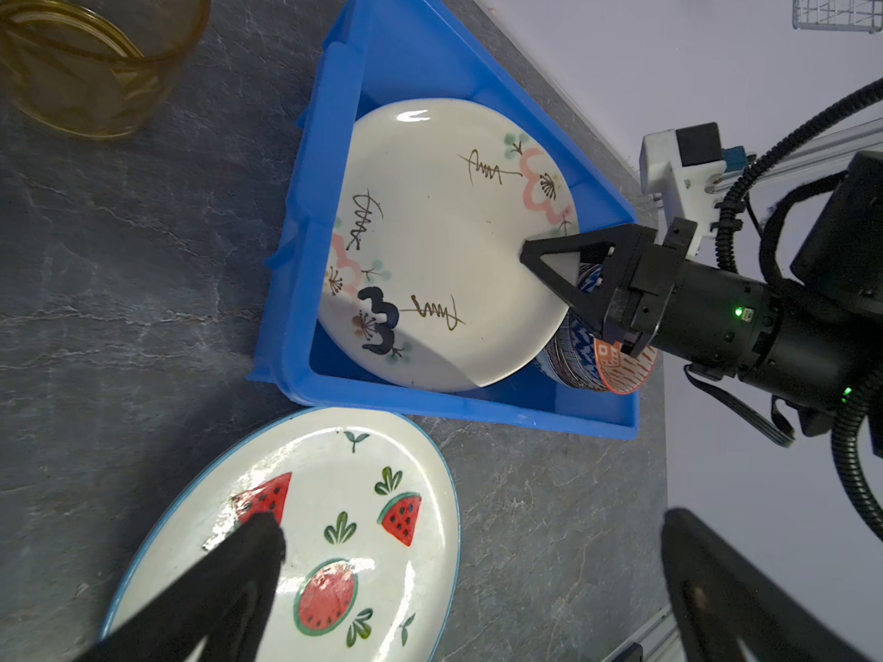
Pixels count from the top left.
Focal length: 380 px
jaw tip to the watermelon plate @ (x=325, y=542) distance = 18 cm
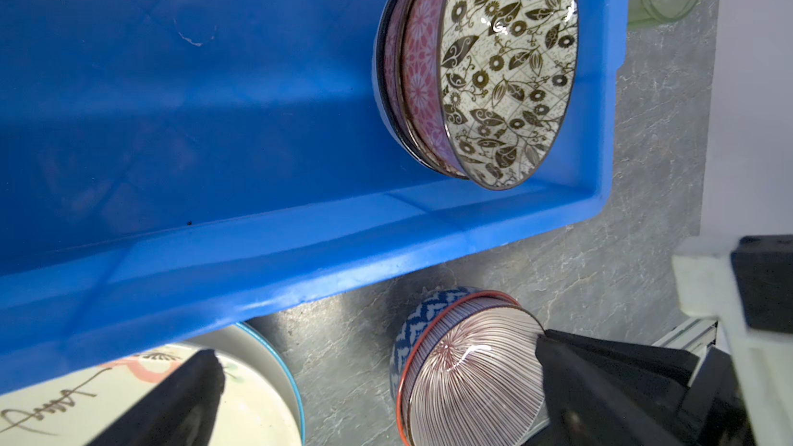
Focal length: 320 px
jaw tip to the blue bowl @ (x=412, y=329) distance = 14 cm
